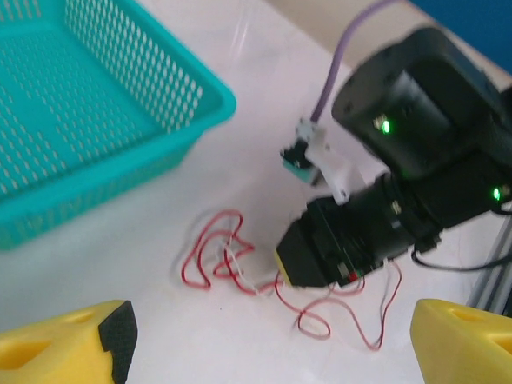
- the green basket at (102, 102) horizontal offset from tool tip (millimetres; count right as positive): -202
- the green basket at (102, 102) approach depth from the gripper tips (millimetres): 340
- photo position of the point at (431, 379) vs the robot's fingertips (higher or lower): lower
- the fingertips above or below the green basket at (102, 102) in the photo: below
